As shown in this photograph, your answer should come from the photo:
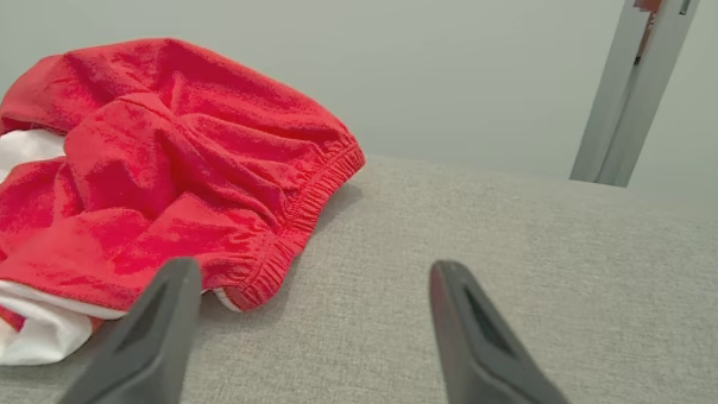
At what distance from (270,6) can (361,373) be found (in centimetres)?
60.7

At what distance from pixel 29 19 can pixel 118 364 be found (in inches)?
35.15

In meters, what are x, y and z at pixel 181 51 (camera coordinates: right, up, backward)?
(-0.115, 0.098, -0.373)

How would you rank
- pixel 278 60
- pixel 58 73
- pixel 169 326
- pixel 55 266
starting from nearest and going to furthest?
1. pixel 169 326
2. pixel 55 266
3. pixel 58 73
4. pixel 278 60

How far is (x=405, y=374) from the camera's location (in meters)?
0.266

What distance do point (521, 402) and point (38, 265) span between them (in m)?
0.221

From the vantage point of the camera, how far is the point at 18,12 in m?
0.795

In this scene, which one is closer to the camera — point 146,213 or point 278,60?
point 146,213

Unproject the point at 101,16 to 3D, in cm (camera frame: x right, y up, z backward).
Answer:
(-35.5, 25.9, -78.6)

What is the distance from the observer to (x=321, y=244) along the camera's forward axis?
355 millimetres

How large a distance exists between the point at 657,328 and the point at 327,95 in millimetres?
567

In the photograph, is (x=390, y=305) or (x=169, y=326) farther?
(x=390, y=305)

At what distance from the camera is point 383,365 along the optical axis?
270mm

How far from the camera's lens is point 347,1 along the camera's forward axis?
74.7 centimetres

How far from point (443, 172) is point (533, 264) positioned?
14.9cm

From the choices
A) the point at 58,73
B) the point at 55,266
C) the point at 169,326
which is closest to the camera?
the point at 169,326

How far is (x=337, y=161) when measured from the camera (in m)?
0.391

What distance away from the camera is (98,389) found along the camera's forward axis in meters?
0.070

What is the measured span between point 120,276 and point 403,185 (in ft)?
0.782

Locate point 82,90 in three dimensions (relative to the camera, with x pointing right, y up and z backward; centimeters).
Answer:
(-17.5, 7.1, -35.7)

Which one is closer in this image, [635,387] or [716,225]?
[635,387]

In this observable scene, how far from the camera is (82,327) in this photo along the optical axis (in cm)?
24.1

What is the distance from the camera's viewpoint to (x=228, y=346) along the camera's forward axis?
269 millimetres
